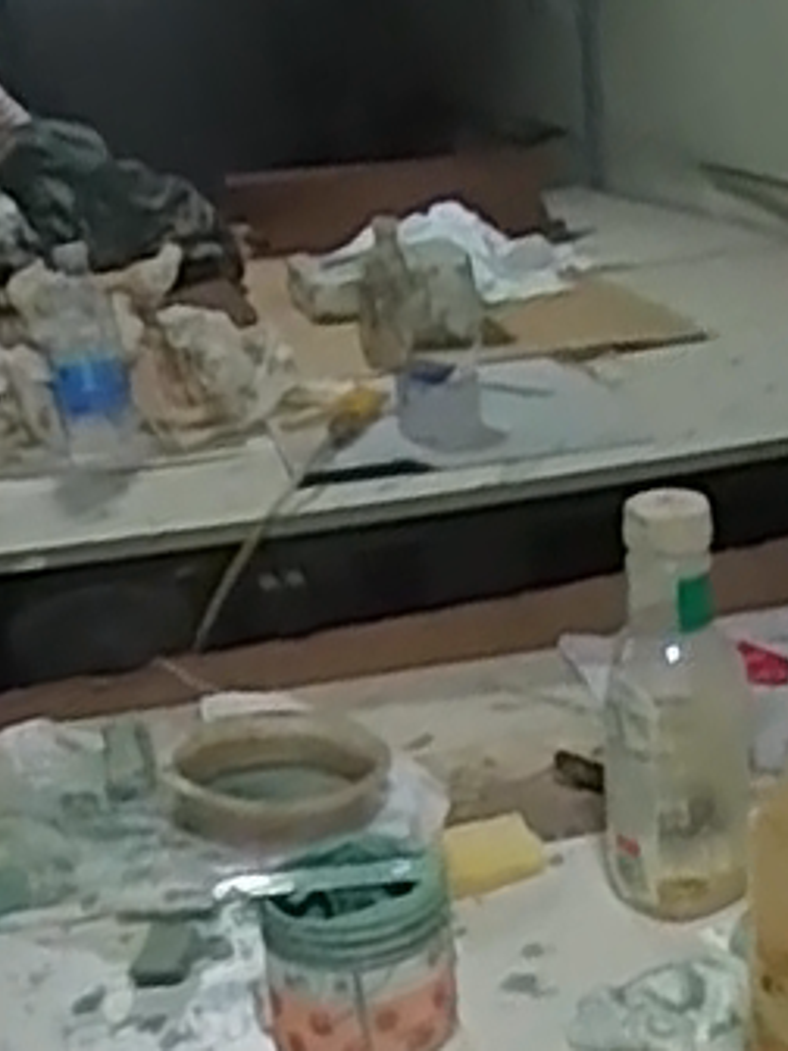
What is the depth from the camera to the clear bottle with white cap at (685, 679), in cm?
88.6
